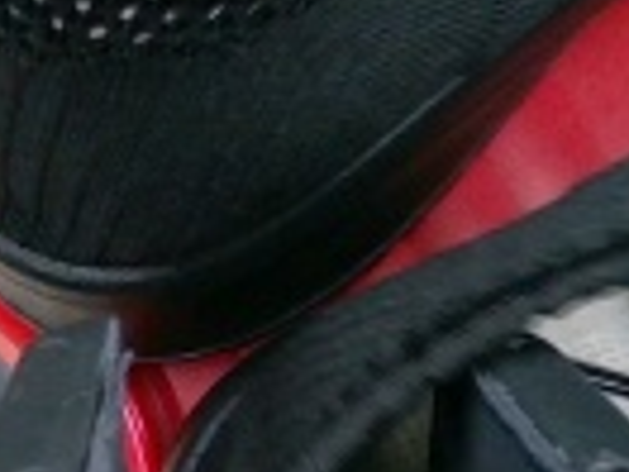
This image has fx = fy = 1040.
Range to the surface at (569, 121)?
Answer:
roughly 18.9 cm
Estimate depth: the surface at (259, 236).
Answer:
roughly 14.8 cm
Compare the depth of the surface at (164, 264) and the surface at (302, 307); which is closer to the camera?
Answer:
the surface at (164, 264)
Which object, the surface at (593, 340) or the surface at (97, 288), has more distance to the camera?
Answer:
the surface at (593, 340)
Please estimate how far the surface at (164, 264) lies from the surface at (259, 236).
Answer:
roughly 1.4 cm
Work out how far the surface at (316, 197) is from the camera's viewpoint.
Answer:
roughly 14.6 cm
